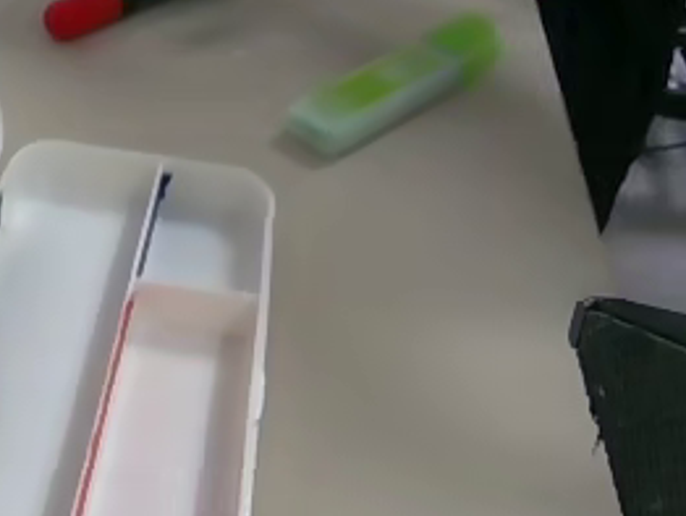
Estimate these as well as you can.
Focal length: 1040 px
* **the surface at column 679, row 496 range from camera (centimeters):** 8.9
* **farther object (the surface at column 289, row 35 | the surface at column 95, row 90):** surface at column 289, row 35
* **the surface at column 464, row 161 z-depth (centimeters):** 39.3
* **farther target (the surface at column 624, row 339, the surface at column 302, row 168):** surface at column 302, row 168
